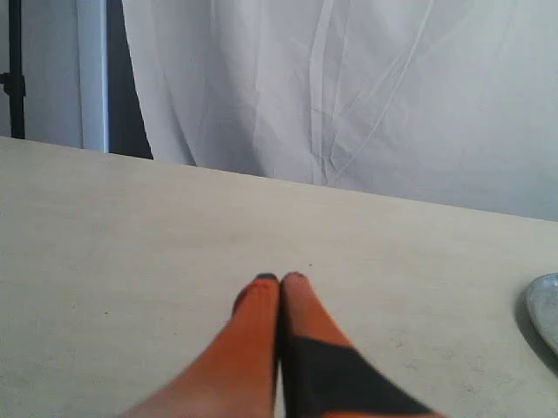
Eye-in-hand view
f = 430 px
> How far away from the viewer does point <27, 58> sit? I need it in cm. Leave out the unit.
72.3
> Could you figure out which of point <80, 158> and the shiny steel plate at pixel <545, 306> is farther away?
point <80, 158>
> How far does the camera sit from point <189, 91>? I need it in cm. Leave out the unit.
72.7
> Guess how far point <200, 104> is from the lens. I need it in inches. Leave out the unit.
28.9
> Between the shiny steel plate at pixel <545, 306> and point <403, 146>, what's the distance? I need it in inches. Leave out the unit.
14.4
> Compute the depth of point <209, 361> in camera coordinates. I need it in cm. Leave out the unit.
7.4
